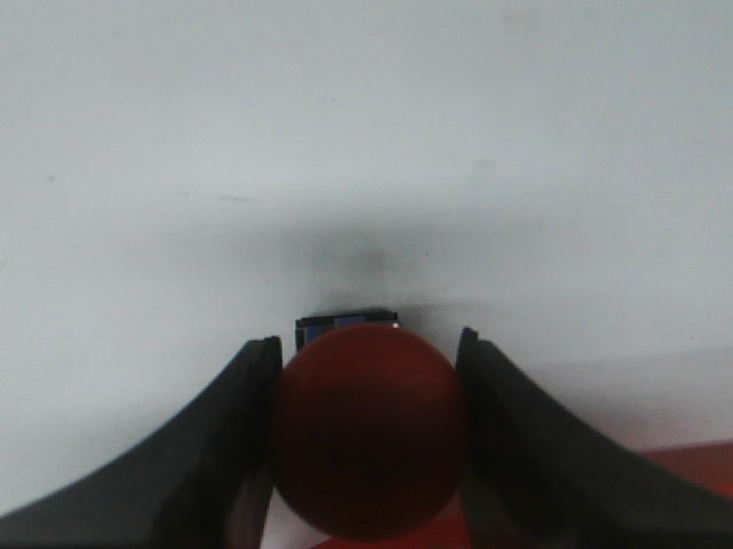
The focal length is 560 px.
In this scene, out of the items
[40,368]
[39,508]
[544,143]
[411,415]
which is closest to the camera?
[39,508]

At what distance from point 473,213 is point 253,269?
7.5cm

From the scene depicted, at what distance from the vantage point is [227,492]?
3.22 inches

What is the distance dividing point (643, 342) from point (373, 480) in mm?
129

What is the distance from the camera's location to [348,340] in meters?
0.106

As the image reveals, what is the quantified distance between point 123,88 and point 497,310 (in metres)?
0.141

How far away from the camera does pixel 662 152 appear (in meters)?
0.196

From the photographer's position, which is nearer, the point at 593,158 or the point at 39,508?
the point at 39,508

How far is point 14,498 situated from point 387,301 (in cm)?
12.6

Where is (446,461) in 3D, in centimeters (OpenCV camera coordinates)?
(1.4, 3.7, 9.9)

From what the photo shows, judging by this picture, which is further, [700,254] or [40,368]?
[700,254]

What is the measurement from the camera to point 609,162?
0.194 metres

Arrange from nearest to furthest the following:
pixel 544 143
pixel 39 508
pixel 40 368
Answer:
pixel 39 508, pixel 40 368, pixel 544 143

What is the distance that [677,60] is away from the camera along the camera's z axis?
0.656ft

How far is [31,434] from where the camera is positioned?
6.66 inches

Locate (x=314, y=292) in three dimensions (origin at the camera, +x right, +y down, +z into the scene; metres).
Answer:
(-0.017, 0.014, 0.181)

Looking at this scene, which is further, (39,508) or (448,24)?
(448,24)

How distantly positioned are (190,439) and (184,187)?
0.116m

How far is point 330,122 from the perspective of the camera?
0.186 metres

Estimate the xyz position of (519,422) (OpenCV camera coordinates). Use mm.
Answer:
(23, 26, 84)

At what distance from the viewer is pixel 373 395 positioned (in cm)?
9.9

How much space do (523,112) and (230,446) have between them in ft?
0.498

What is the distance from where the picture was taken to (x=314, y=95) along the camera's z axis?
18.6cm
